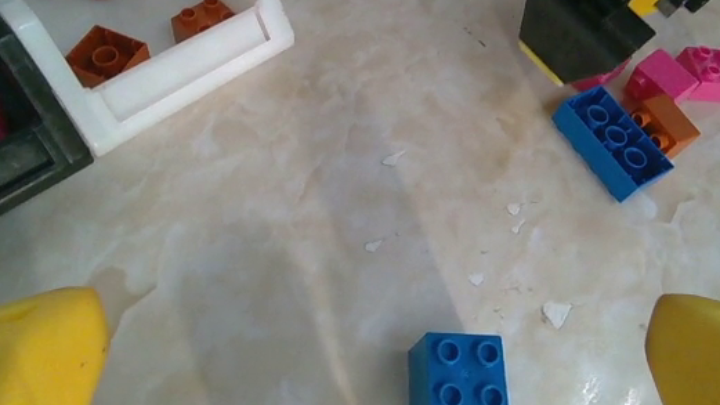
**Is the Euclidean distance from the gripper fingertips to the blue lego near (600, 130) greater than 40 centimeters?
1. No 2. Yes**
1

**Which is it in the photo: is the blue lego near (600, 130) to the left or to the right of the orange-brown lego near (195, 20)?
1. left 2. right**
2

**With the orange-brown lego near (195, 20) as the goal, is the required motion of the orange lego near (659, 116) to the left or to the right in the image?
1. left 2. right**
1

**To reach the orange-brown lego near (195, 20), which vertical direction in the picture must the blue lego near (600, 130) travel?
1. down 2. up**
2

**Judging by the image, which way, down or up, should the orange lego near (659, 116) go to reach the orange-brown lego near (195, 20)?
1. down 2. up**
2

